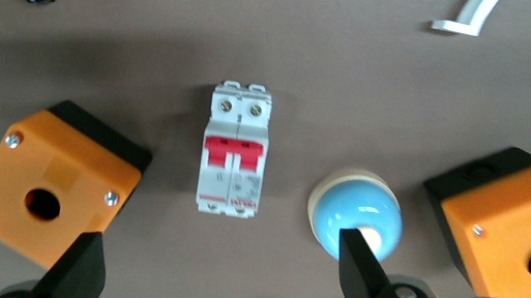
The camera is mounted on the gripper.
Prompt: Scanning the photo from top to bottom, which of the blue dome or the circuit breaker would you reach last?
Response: the blue dome

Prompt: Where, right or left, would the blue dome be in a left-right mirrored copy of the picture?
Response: left

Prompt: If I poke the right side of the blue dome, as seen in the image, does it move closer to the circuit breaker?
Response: yes

